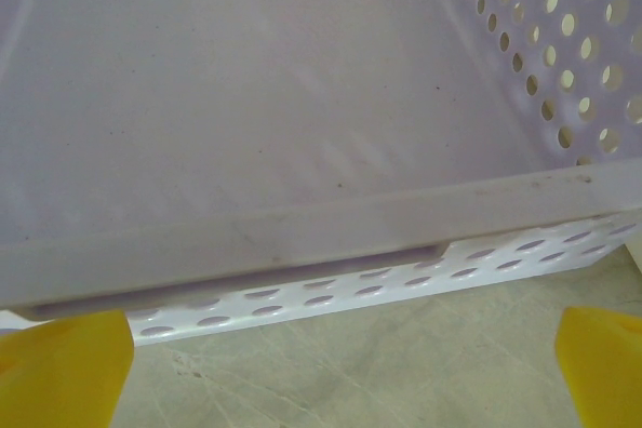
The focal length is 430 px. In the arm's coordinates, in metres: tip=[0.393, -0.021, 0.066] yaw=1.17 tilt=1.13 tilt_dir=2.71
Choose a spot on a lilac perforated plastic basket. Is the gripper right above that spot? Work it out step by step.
Lilac perforated plastic basket: at (325, 224)
Going straight down, the gripper lands at: (332, 381)
Error right in the image ≈ -0.006 m
Error up in the image ≈ 0.011 m
Image right, in the arm's axes = (cos(yaw), sin(yaw)) = (cos(1.17), sin(1.17)) = (0.390, 0.921)
Image up, in the arm's axes = (-sin(yaw), cos(yaw)) = (-0.921, 0.390)
Move = error right * image right + error up * image up = -0.006 * (0.390, 0.921) + 0.011 * (-0.921, 0.390) = (-0.012, -0.001) m
New position = tip + move = (0.393, -0.021) + (-0.012, -0.001) = (0.381, -0.022) m
Length of the move = sqrt((-0.012)^2 + (-0.001)^2) = 0.012 m
Lined up (within 0.02 m)? 0.012 < 0.02, so yes
